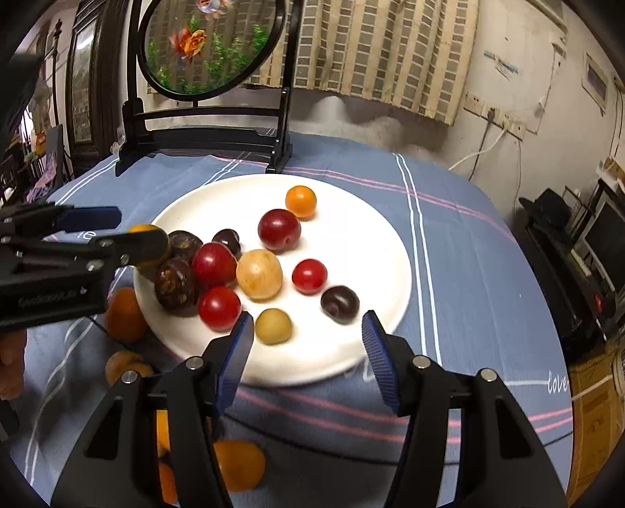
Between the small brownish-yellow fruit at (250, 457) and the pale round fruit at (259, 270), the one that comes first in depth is the small brownish-yellow fruit.
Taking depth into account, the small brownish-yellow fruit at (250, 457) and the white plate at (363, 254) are 206 millimeters apart.
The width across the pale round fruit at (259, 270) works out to 36 millimeters.
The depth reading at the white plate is 243 millimeters.
